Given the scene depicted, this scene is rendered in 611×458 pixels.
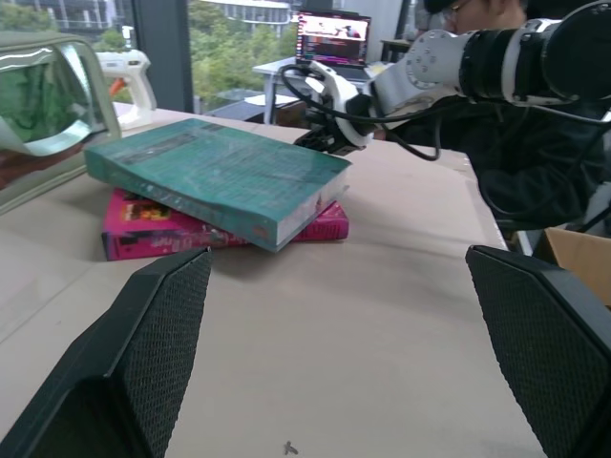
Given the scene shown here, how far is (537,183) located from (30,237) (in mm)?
851

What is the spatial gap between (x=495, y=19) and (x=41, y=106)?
0.82 meters

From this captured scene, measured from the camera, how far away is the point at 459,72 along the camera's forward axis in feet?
1.08

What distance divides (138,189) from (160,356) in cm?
33.5

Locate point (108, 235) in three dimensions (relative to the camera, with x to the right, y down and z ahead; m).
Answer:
(-0.168, 0.004, 0.319)

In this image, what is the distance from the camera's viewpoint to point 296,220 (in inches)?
12.98

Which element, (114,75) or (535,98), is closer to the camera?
(535,98)

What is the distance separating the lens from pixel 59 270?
0.31 m

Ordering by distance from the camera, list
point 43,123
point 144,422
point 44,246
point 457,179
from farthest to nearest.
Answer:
point 457,179
point 43,123
point 44,246
point 144,422

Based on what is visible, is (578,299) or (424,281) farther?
(424,281)

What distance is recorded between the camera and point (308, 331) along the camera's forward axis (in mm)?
274

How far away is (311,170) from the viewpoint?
1.285 ft

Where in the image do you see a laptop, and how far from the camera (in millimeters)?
[335,38], 1332 millimeters

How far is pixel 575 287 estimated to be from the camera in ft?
0.23

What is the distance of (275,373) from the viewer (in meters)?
0.24

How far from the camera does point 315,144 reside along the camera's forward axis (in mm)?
446

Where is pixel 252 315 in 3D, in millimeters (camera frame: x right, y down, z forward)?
(-40, 63, 282)

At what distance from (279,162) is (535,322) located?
1.155ft
